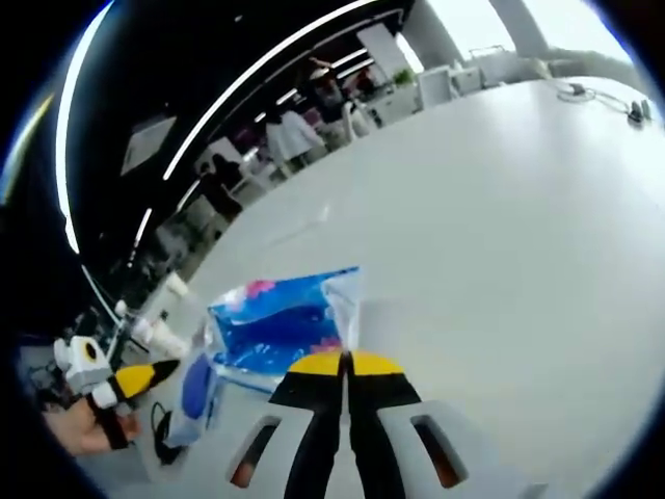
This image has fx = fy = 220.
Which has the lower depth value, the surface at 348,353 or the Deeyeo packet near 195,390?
the surface at 348,353
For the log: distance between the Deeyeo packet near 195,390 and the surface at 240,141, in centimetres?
370.0 cm
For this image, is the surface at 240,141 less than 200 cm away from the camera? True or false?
false
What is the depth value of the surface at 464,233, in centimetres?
18.3 cm
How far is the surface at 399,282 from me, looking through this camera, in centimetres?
18.9 cm
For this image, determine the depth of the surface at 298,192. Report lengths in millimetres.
658 mm
